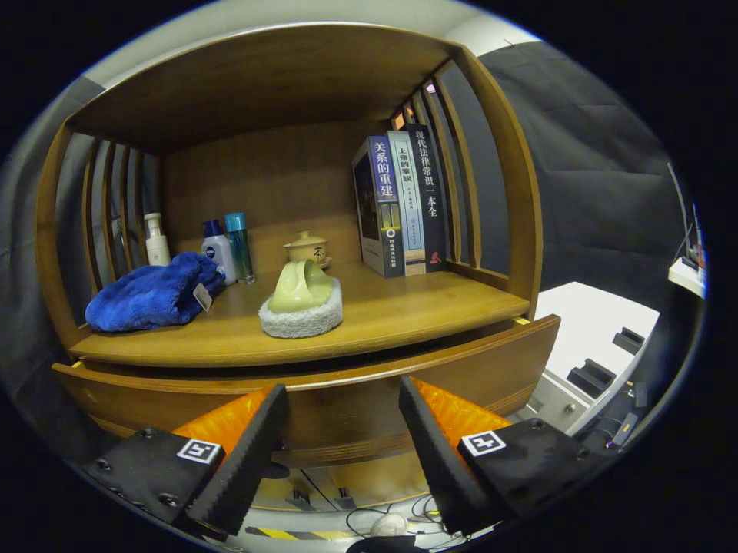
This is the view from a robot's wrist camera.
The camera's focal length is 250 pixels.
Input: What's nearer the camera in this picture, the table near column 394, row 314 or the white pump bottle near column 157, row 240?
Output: It's the table.
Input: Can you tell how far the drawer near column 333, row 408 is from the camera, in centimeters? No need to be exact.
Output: The camera is 13 centimeters from the drawer near column 333, row 408.
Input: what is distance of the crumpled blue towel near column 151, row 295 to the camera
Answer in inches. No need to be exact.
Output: Depth: 8 inches.
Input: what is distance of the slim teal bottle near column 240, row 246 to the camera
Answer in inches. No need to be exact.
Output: Looks like 16 inches.
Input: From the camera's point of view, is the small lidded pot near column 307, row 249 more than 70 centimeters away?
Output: No.
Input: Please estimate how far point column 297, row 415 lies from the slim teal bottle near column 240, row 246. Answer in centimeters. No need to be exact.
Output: Estimated: 39 centimeters.
